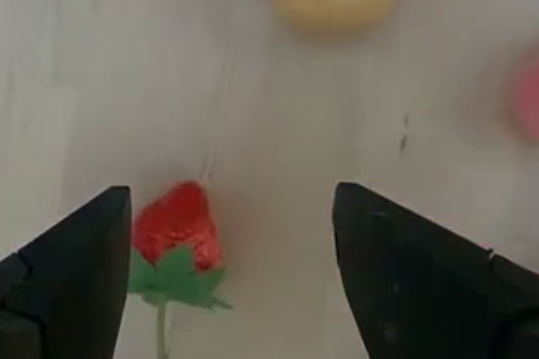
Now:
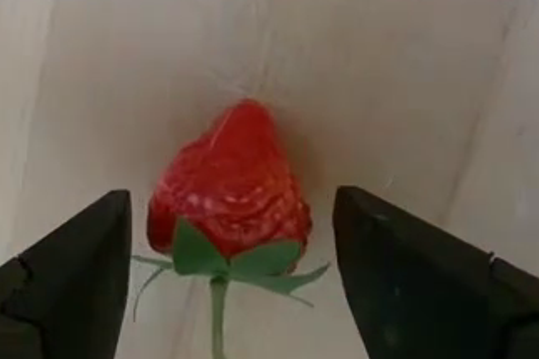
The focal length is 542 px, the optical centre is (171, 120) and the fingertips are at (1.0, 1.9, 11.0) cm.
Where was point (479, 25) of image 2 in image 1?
[335, 120]
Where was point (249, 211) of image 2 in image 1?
[186, 241]
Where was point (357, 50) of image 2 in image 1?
[264, 142]
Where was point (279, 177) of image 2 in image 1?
[204, 226]
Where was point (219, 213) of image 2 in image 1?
[167, 242]
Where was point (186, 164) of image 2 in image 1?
[146, 215]
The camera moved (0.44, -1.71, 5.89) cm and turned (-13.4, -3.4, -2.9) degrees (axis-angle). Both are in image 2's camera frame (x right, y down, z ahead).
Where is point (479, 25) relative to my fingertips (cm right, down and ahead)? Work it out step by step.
Same point in image 1: (335, 120)
Lens distortion: small
With the camera's turn undone = (335, 120) rotated by (13.4, 3.4, 2.9) degrees = (379, -1)
Disparity in x = 379 - 479 = -100 px
Pixels from centre = 379 - 171 = 208 px
Depth = (focal length × move right - pixels from centre × move ahead) / disparity = (542 × 0.44 - 208 × 5.89) / (-100) = (238.48 - 1225.12) / (-100) = -986.64 / (-100) = 9.9 cm
Right of the camera = (x - centre x) × depth / focal length = (479 - 171) × 9.9 / 542 = 5.6 cm
Down from the camera = (y - centre y) × depth / focal length = (25 - 120) × 9.9 / 542 = -1.7 cm
Offset = (right, down, depth) - fingertips = (5.6, -1.7, 9.9) - (1.0, 1.9, 11.0) = (4.6, -3.6, -1.1) cm
Between the fingers? no
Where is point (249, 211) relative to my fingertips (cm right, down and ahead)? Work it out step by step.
Same point in image 1: (186, 241)
Lens distortion: small
With the camera's turn undone = (186, 241) rotated by (13.4, 3.4, 2.9) degrees = (215, 114)
Disparity in y = 114 - 211 = -97 px
Pixels from centre = 114 - 120 = -6 px
Depth = (focal length × move down - pixels from centre × move ahead) / disparity = (542 × (-1.71) - (-6) × 5.89) / (-97) = (-926.82 - (-35.34)) / (-97) = -891.48 / (-97) = 9.2 cm
Right of the camera = (x - centre x) × depth / focal length = (249 - 171) × 9.2 / 542 = 1.3 cm
Down from the camera = (y - centre y) × depth / focal length = (211 - 120) × 9.2 / 542 = 1.5 cm
Offset = (right, down, depth) - fingertips = (1.3, 1.5, 9.2) - (1.0, 1.9, 11.0) = (0.3, -0.4, -1.8) cm
Between the fingers? yes
